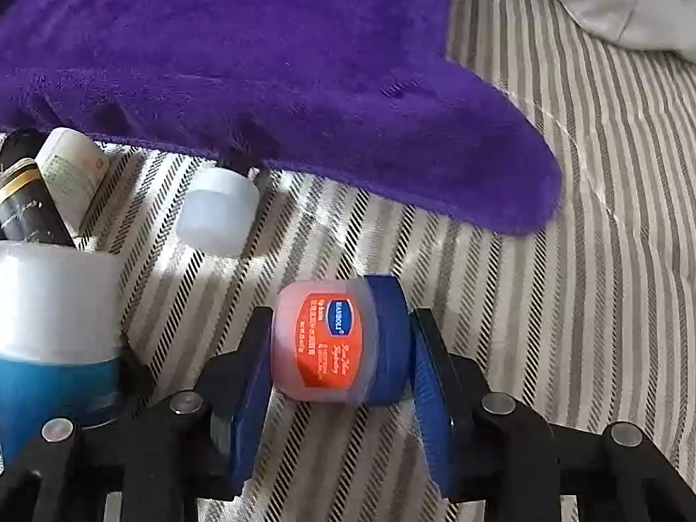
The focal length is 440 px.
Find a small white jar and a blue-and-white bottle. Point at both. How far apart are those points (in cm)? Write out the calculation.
Small white jar: at (218, 210), depth ≈ 12.5 cm
Blue-and-white bottle: at (51, 337), depth ≈ 6.7 cm
Difference in the image plane ≈ 3.0 cm
Depth difference = 12.5 − 6.7 = 5.8 cm
Straight-line distance = √(difference in the image plane² + depth difference²) = √(3.0² + 5.8²) = 6.5 cm
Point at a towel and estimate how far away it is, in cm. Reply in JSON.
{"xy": [221, 40], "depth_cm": 18.9}
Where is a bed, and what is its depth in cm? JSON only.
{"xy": [688, 267], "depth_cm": 13.4}
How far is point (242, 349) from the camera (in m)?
0.096
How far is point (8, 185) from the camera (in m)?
0.108
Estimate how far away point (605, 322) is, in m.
0.125
